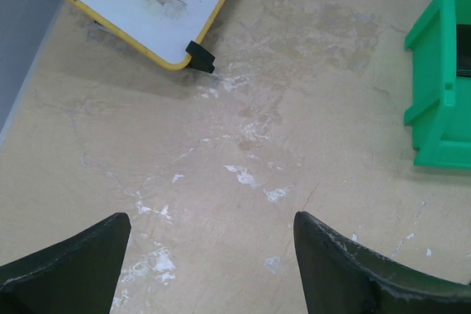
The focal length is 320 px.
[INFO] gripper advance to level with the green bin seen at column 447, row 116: 12.8 cm
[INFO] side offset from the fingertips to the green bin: 19.4 cm right
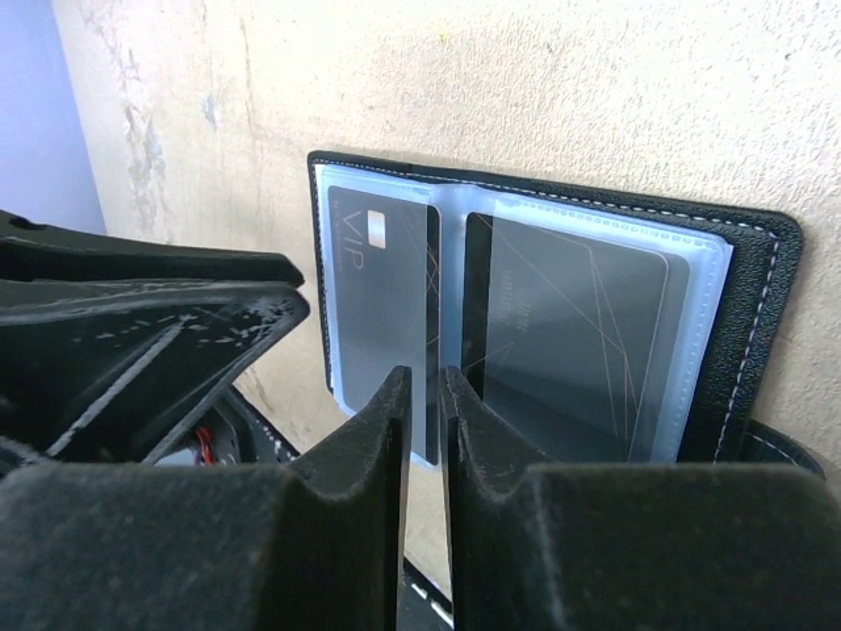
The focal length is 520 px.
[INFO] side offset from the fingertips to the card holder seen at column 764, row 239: 6.0 cm right
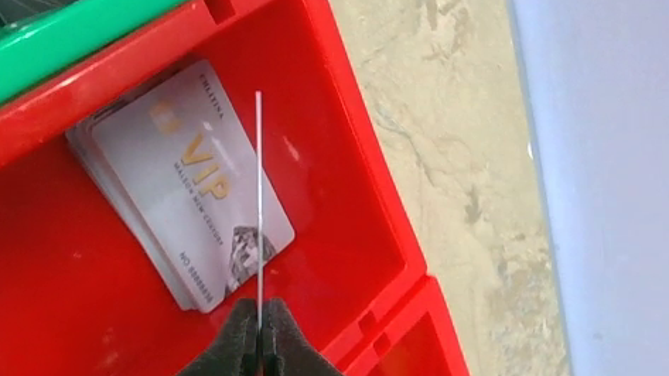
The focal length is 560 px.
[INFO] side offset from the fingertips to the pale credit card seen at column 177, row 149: 3.1 cm left
